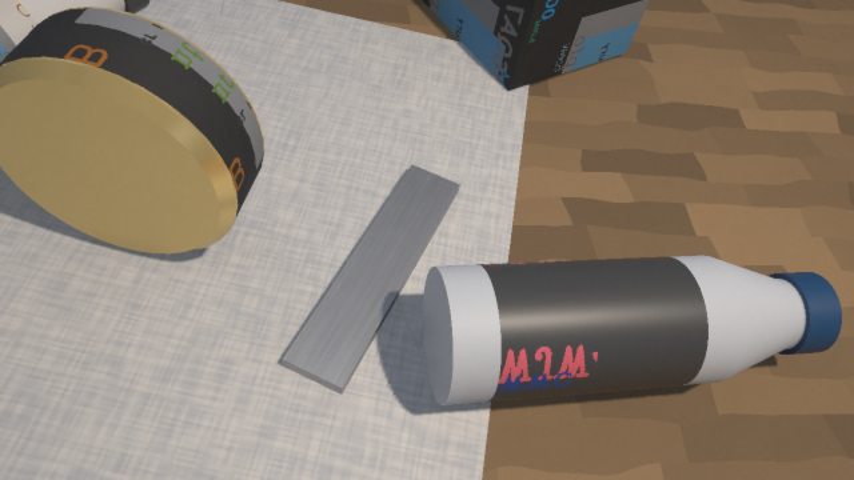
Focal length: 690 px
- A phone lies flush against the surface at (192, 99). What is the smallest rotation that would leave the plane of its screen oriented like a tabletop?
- 40 degrees
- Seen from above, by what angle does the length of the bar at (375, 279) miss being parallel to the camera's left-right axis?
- 66 degrees
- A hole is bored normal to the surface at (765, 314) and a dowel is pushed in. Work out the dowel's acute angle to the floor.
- 56 degrees
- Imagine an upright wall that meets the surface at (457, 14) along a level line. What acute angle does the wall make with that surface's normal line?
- 90 degrees
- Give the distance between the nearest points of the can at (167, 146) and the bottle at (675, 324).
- 6.7 centimetres
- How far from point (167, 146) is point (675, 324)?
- 16.7 centimetres
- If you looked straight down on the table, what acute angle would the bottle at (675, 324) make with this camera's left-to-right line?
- 9 degrees
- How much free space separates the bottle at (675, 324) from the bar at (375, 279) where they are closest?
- 1.3 centimetres
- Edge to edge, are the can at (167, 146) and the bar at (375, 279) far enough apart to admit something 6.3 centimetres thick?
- no
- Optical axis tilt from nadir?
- 39 degrees
